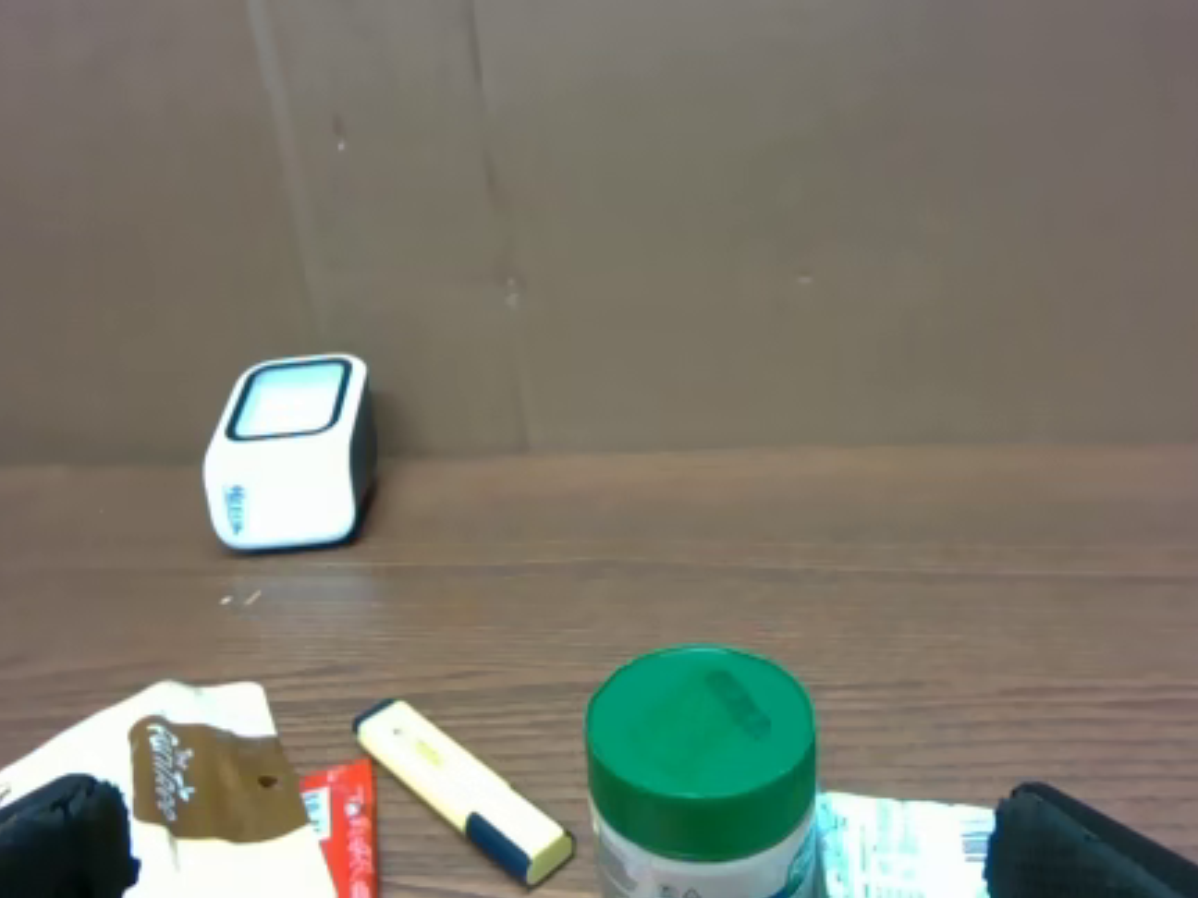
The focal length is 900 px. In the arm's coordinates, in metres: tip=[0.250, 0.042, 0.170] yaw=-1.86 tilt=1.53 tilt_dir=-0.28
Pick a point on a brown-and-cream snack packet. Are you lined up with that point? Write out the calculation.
Brown-and-cream snack packet: at (187, 749)
Going straight down, the gripper lands: below the image
Offset right in the image ≈ -0.165 m
Offset up in the image ≈ 0.198 m
Image right, in the arm's axes = (cos(yaw), sin(yaw)) = (cos(-1.86), sin(-1.86)) = (-0.285, -0.958)
Image up, in the arm's axes = (-sin(yaw), cos(yaw)) = (0.958, -0.285)
Move = offset right * image right + offset up * image up = -0.165 * (-0.285, -0.958) + 0.198 * (0.958, -0.285) = (0.237, 0.102) m
Target = tip + move = (0.250, 0.042) + (0.237, 0.102) = (0.487, 0.144) m
Distance to move = sqrt(0.237^2 + 0.102^2) = 0.258 m
Lined up (within 0.02 m)? 0.258 >= 0.02, so no
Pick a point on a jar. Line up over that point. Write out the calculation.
Jar: at (697, 722)
Going straight down, the gripper lands: below the image
Offset right in the image ≈ 0.027 m
Offset up in the image ≈ 0.127 m
Image right, in the arm's axes = (cos(yaw), sin(yaw)) = (cos(-1.86), sin(-1.86)) = (-0.285, -0.958)
Image up, in the arm's axes = (-sin(yaw), cos(yaw)) = (0.958, -0.285)
Move = offset right * image right + offset up * image up = 0.027 * (-0.285, -0.958) + 0.127 * (0.958, -0.285) = (0.114, -0.062) m
Target = tip + move = (0.250, 0.042) + (0.114, -0.062) = (0.364, -0.020) m
Distance to move = sqrt(0.114^2 + (-0.062)^2) = 0.130 m
Lined up to begin with (within 0.02 m)? 0.130 >= 0.02, so no
